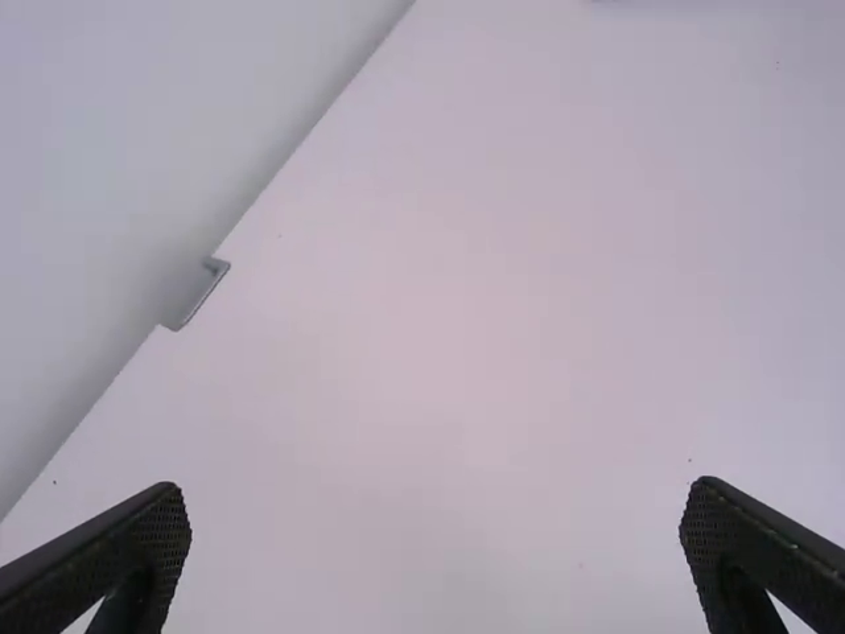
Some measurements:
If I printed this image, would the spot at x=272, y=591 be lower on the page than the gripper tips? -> Yes.
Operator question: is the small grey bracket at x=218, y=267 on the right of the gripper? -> No.
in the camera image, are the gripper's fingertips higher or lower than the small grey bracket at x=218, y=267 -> Lower.
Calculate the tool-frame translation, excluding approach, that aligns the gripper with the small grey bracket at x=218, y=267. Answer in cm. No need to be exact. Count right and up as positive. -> (-17, -7)
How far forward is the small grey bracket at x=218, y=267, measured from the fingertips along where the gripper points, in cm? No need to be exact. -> 31
